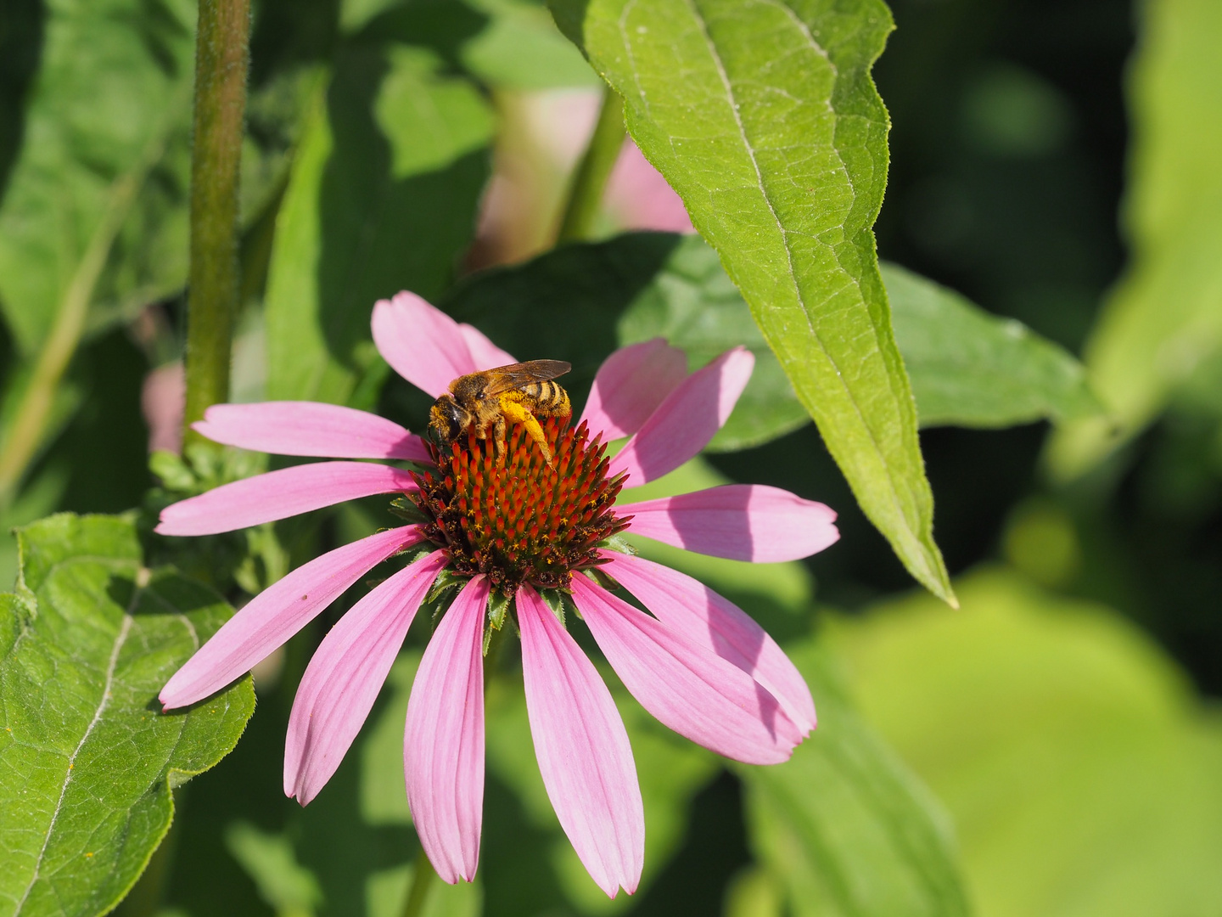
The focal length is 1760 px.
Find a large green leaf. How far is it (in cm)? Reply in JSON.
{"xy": [369, 213], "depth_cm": 20.1}
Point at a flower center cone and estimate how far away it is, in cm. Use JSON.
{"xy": [522, 505], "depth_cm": 18.4}
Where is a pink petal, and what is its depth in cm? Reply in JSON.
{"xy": [580, 751], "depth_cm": 16.5}
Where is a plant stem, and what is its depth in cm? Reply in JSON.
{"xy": [593, 171], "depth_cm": 20.9}
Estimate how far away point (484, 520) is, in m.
0.182
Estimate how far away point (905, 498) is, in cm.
14.7
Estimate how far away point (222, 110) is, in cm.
16.6
